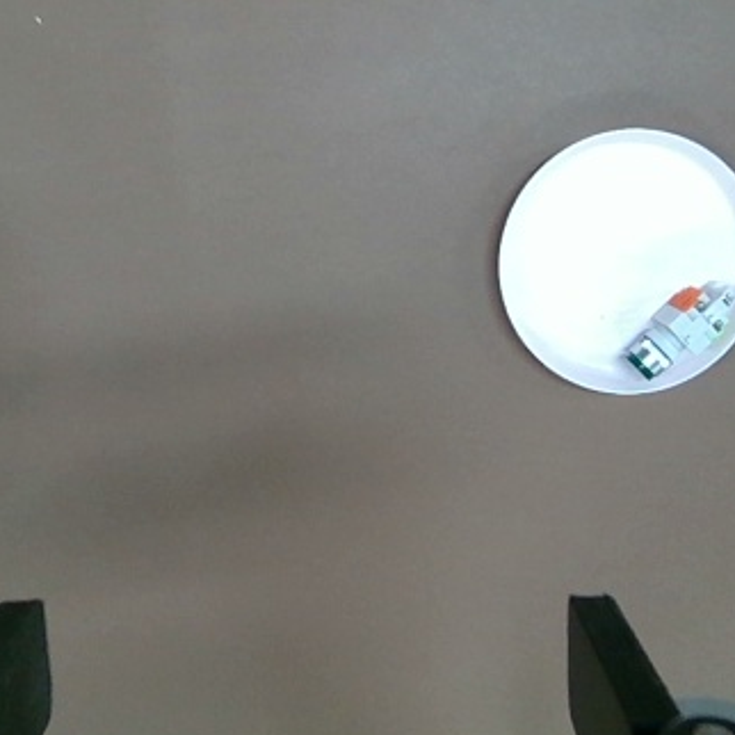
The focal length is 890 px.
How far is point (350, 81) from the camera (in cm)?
61.1
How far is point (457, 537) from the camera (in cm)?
65.3
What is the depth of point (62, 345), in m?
0.636
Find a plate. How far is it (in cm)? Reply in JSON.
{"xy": [637, 215], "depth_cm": 61.5}
